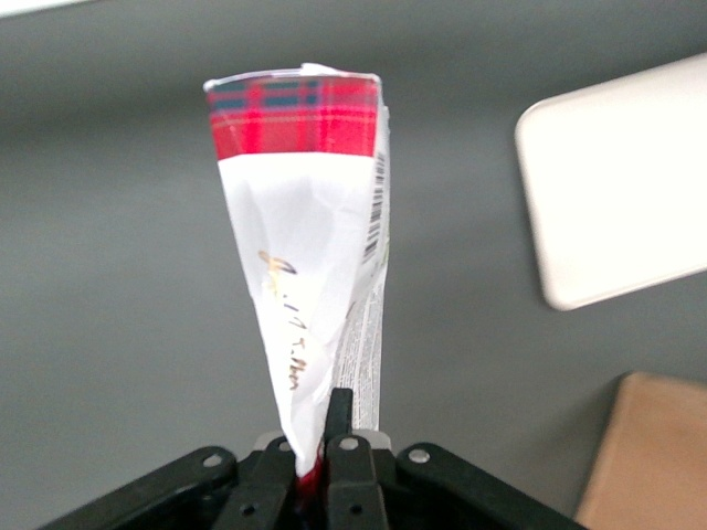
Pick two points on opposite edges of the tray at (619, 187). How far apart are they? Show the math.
Actual span ~ 26.6 cm
Edges: (607, 82), (645, 287)
Span in pixels = sqrt((645 - 607)**2 + (287 - 82)**2) = 208 px
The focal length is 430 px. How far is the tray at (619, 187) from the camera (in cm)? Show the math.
Depth = focal length * actual span / span in pixels = 430 * 26.6 / 208 = 55.0 cm
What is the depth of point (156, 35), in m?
0.46
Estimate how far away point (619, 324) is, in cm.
57.1
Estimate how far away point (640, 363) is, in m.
0.58
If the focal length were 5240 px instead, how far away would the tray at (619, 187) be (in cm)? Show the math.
Depth = focal length * actual span / span in pixels = 5240 * 26.6 / 208 = 670.1 cm
